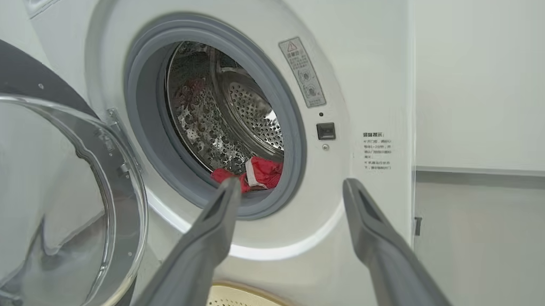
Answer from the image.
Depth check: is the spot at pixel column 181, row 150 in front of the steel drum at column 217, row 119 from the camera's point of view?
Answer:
Yes
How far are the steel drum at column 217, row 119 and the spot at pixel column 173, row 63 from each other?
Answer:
Approximately 263 mm
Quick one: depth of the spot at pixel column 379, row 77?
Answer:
Approximately 228 mm
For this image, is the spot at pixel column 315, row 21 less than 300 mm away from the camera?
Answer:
Yes
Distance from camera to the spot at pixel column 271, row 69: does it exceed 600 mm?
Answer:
No
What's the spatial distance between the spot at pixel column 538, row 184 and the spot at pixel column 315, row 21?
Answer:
Approximately 925 mm
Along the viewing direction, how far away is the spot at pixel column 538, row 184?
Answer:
Approximately 728 mm
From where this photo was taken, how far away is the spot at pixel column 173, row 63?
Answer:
Approximately 456 mm
